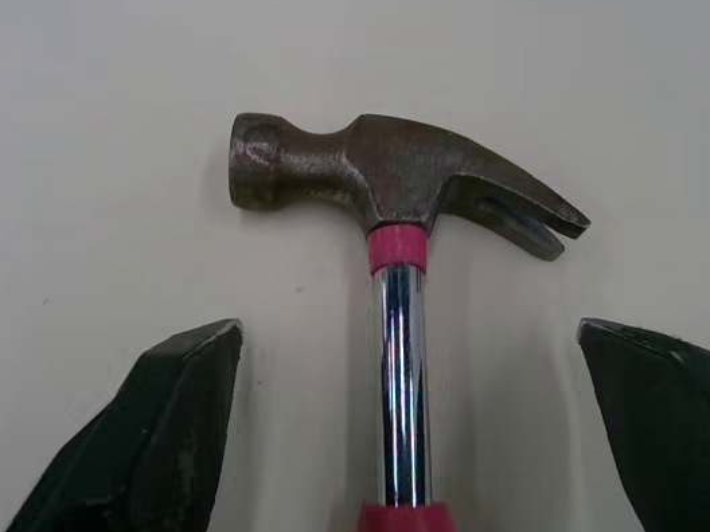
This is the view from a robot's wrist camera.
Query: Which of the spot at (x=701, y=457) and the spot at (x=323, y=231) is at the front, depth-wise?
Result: spot at (x=701, y=457)
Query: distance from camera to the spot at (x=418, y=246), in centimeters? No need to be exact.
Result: 10
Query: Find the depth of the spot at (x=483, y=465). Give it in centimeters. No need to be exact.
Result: 10
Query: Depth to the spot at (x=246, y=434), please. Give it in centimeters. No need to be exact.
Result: 10
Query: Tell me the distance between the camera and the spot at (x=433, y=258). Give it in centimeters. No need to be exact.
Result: 12
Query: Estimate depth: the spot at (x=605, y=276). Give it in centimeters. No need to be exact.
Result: 12
